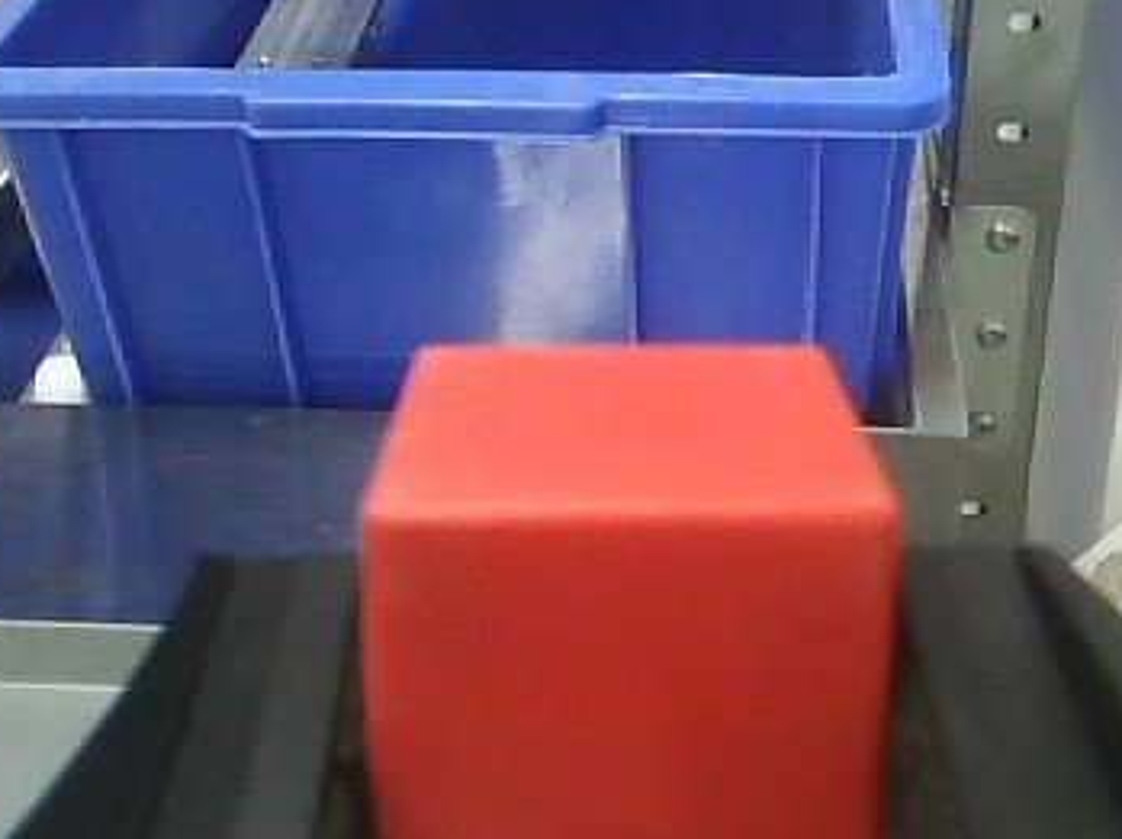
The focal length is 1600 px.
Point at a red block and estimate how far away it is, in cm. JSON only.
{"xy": [631, 548], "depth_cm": 9.4}
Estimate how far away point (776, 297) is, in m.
0.562
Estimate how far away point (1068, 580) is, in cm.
10.8
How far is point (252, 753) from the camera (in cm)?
8.8
